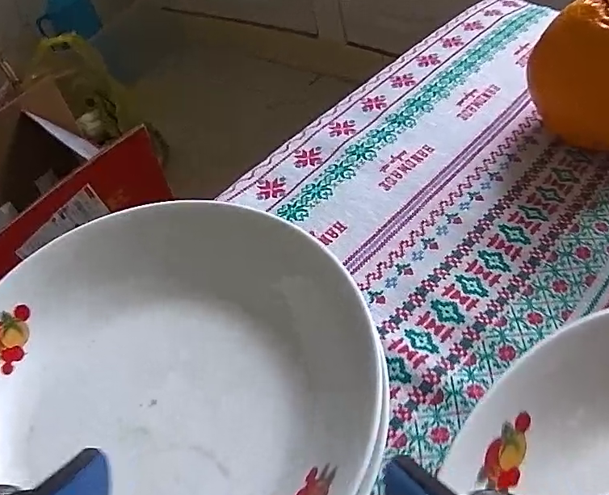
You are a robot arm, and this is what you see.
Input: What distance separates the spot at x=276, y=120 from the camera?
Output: about 132.3 cm
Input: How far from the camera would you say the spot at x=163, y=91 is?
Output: about 150.9 cm
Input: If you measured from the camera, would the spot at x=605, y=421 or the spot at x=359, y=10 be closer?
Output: the spot at x=605, y=421
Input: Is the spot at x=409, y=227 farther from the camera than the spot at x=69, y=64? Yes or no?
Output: no
